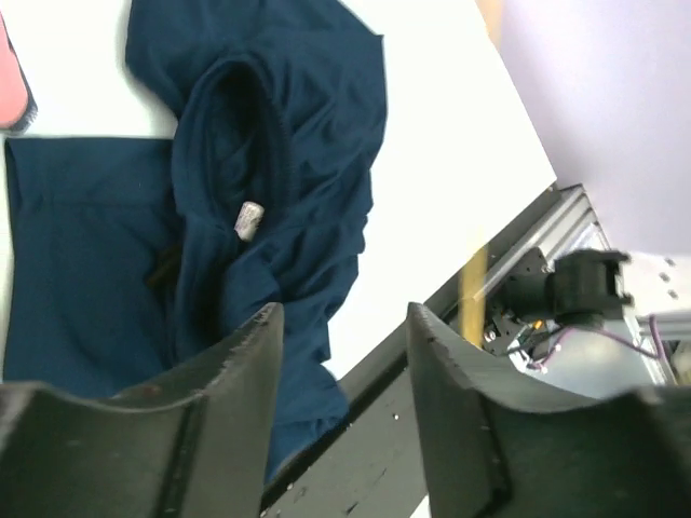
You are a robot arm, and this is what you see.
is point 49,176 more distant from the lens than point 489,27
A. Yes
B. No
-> B
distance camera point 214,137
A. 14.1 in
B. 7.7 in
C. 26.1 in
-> A
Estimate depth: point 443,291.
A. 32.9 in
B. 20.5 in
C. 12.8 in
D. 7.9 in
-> B
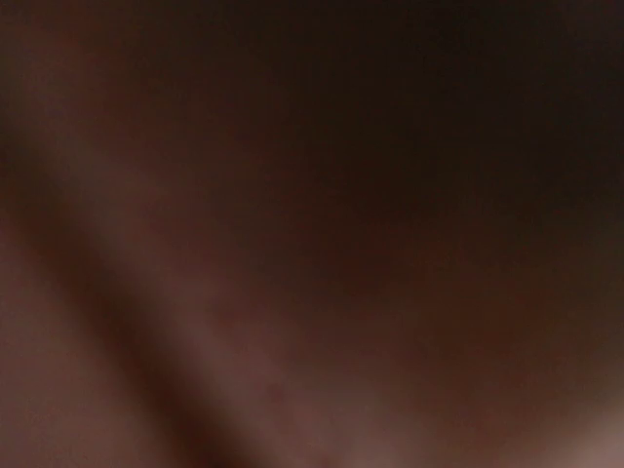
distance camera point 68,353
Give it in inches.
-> 1.0 in
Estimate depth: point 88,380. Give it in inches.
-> 1.0 in
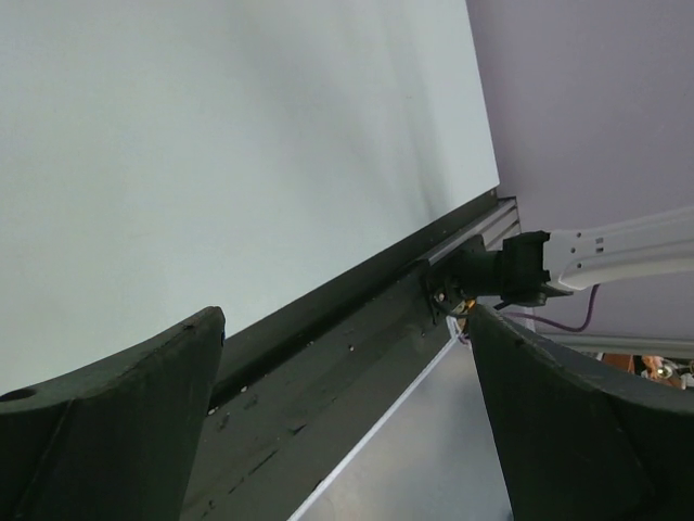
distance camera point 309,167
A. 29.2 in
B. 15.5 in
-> B
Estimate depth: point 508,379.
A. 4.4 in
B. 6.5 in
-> A
